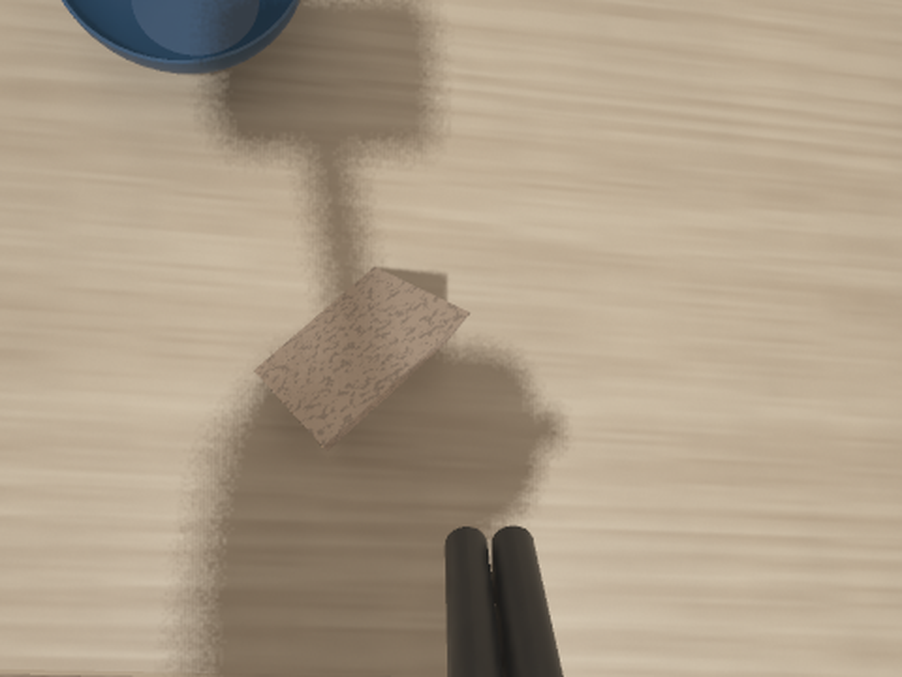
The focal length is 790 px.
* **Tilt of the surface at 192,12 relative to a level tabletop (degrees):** 0
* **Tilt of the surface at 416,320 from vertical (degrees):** 34
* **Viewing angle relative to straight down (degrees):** 12
